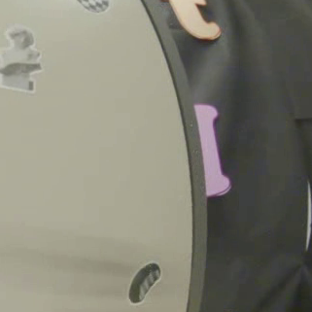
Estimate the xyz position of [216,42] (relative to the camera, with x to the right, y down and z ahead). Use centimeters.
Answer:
(25.8, -43.4, 101.8)

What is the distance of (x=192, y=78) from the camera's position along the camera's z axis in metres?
0.978

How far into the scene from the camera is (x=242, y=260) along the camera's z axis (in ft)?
3.352

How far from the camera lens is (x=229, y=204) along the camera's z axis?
1.001 metres

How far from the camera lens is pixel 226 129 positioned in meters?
1.002

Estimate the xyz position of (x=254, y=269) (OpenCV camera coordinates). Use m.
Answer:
(0.386, 0.398, 1.037)

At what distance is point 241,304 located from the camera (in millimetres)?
1032

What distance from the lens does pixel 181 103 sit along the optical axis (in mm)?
341

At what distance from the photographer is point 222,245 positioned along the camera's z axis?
995 mm

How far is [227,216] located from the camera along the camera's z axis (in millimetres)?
997

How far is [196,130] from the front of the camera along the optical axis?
0.356 metres
